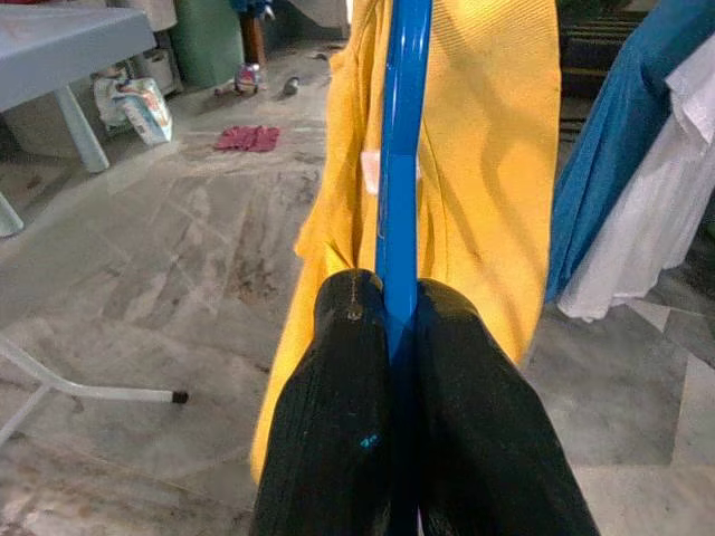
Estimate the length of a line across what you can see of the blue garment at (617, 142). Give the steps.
Actual span ≈ 11.3 cm
Edge pixels: (586, 125), (643, 157)
Span in pixels = √((643 - 586)² + (157 - 125)²) = 65 px
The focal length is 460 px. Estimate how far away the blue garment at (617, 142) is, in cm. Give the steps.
Distance = focal length × actual span / span in pixels = 460 × 11.3 / 65 = 80.0 cm
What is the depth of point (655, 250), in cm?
97.7
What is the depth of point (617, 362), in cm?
101.1
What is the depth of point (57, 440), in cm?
87.0
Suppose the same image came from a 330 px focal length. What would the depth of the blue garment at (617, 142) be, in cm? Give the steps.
Distance = focal length × actual span / span in pixels = 330 × 11.3 / 65 = 57.4 cm
